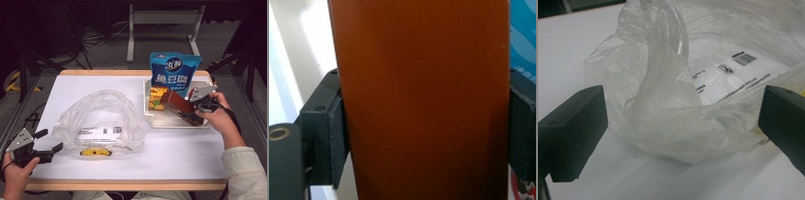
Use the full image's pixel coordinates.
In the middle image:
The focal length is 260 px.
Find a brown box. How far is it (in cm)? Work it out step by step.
Pixel: (420, 59)
Edges: (338, 65), (508, 65)
Apparent size = 508 − 338 = 170 px
Actual size ≈ 4.9 cm
Distance = focal length × actual size ÷ apparent size = 260 × 4.9 ÷ 170 = 7.5 cm
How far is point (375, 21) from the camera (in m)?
0.073
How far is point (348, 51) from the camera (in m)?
0.074
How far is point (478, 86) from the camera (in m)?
0.076
